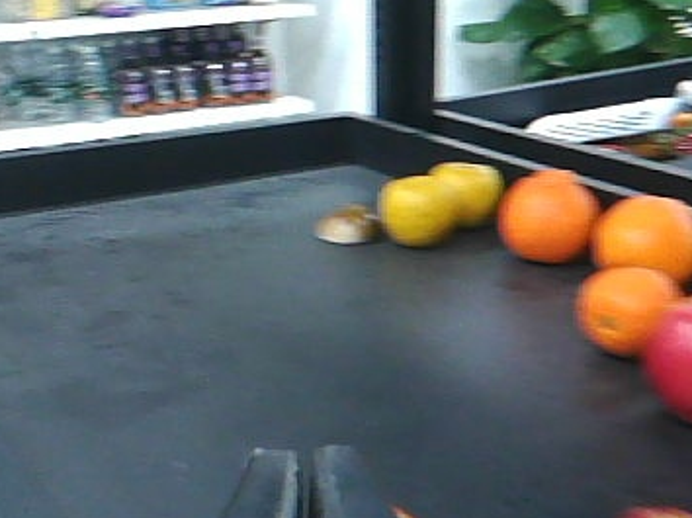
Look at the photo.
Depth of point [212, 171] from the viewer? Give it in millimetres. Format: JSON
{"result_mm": 1311}

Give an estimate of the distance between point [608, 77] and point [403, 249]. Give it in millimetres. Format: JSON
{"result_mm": 781}

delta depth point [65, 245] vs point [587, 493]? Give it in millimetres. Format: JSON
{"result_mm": 440}

